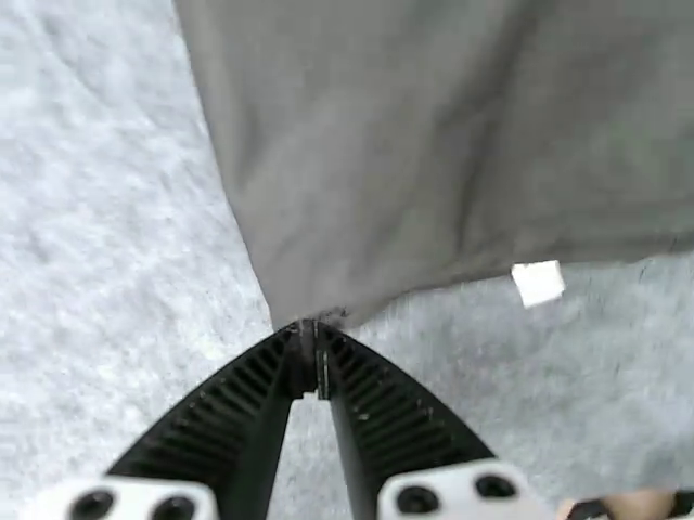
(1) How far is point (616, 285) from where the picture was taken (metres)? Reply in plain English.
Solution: The camera is separated from point (616, 285) by 0.209m.
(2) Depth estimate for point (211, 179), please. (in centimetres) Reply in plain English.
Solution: Measured from the camera, point (211, 179) is 19.2cm away.
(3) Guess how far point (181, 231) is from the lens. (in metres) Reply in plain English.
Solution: Seen from the camera, point (181, 231) lies at a depth of 0.197m.
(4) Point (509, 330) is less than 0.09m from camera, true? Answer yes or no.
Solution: No.
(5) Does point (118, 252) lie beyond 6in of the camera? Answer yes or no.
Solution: Yes.
